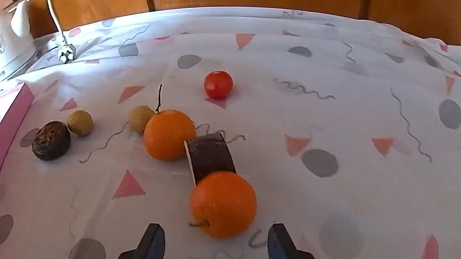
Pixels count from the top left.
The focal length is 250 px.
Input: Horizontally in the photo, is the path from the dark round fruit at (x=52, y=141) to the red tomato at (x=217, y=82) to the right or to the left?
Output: right
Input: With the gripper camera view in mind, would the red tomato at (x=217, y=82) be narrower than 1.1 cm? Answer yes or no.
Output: no
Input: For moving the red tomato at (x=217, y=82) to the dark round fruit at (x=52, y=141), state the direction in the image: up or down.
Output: down
